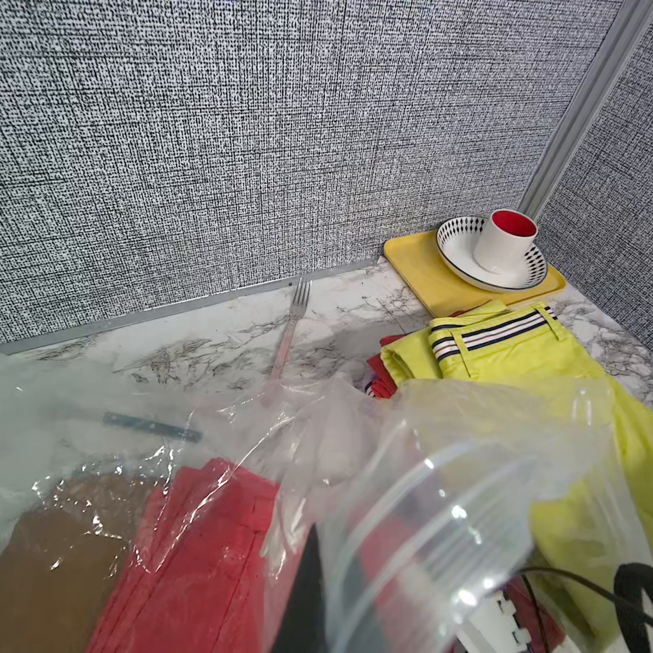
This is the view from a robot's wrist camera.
1. Before I do anything, I need to know how wide the cup is.
(A) 16.2 centimeters
(B) 8.2 centimeters
(C) 31.9 centimeters
B
2. Could you estimate how far the cup is from the camera?
(A) 35.9 centimeters
(B) 122.2 centimeters
(C) 66.2 centimeters
(D) 19.4 centimeters
C
